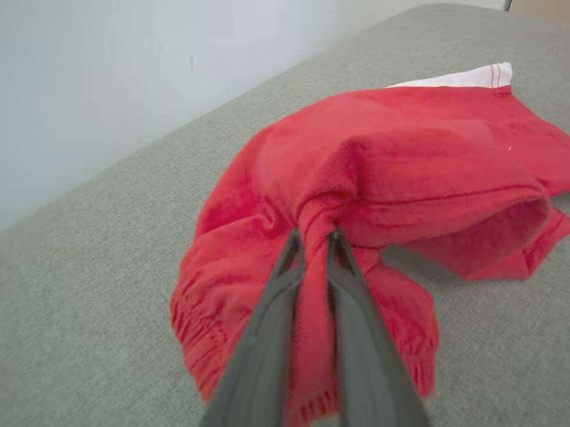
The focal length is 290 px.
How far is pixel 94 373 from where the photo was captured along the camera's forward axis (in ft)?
0.464

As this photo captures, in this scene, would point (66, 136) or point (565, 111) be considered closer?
point (565, 111)

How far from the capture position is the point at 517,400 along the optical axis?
0.111 metres

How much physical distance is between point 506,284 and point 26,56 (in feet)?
1.571

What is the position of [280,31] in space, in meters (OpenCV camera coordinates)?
(-0.007, -0.311, 0.495)

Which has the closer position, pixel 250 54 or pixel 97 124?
pixel 97 124

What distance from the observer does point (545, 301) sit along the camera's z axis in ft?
0.442

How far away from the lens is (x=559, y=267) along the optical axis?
0.477 feet

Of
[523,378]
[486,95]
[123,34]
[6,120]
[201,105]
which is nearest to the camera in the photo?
[523,378]

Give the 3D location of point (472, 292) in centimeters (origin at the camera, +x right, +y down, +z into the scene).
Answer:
(10.1, 4.3, 14.2)

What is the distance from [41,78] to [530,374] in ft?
1.626

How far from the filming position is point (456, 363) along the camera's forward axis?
0.123 meters

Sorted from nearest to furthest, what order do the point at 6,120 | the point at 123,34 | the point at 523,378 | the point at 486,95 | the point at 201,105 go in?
the point at 523,378 < the point at 486,95 < the point at 6,120 < the point at 123,34 < the point at 201,105

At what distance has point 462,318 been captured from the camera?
13.5cm

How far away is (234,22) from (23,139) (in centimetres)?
32.0

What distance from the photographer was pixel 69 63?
13.45 inches

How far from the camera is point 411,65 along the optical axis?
1.068ft

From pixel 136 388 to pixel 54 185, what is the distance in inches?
14.08

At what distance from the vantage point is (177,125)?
0.456 m

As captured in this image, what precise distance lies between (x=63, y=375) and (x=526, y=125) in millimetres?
337

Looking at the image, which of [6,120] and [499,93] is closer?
[499,93]

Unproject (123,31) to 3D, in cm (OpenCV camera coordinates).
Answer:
(-19.6, -22.2, 36.1)

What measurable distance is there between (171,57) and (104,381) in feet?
1.337
